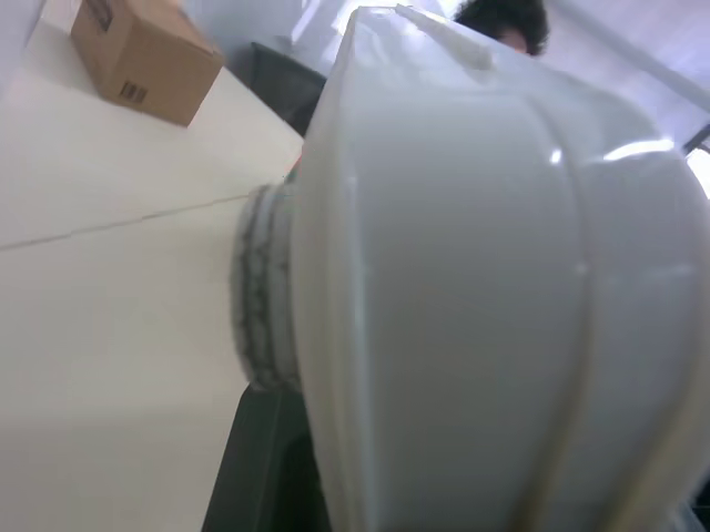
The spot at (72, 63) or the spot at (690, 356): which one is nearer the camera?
It's the spot at (690, 356).
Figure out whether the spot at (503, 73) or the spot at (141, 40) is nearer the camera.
Looks like the spot at (503, 73).
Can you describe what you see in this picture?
A big, glossy white object with a ridged grey round part fills much of the view, with a brown cardboard box on a pale surface and the top of someone's dark-haired head behind it.
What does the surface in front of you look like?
It is a smooth, pale surface with a thin dark seam running across it.
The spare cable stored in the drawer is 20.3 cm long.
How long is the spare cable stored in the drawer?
The spare cable in the drawer is 20.3 cm long.
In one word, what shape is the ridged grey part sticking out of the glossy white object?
Cylindrical
